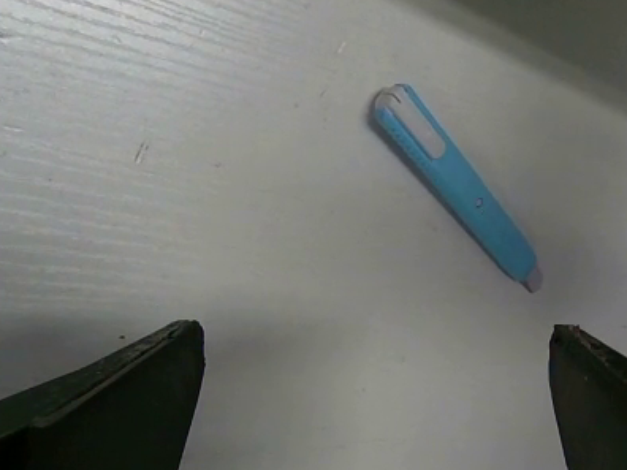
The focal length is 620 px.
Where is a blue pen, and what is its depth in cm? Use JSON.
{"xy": [404, 117], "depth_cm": 24.2}
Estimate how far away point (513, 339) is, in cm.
32.7
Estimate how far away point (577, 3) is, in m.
0.30
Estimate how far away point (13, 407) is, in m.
0.09
